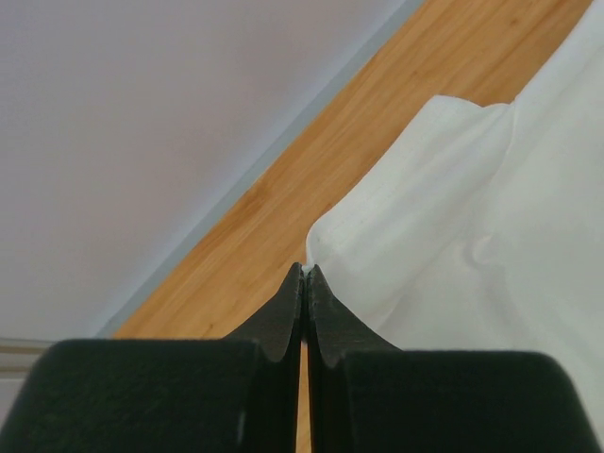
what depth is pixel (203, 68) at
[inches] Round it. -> 13 inches
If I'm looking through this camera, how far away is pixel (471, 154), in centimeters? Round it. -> 26 centimeters
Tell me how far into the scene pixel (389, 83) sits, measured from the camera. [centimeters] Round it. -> 36 centimeters
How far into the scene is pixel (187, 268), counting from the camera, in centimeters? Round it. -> 41 centimeters
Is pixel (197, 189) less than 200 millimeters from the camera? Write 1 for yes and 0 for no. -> 0
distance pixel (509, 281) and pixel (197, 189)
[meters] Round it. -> 0.32 meters
